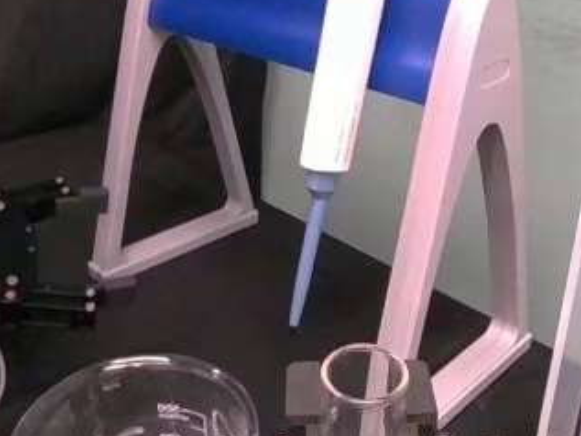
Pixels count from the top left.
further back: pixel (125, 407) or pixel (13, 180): pixel (13, 180)
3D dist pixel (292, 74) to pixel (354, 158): 16.1 centimetres
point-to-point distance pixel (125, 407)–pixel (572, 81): 60.6 centimetres
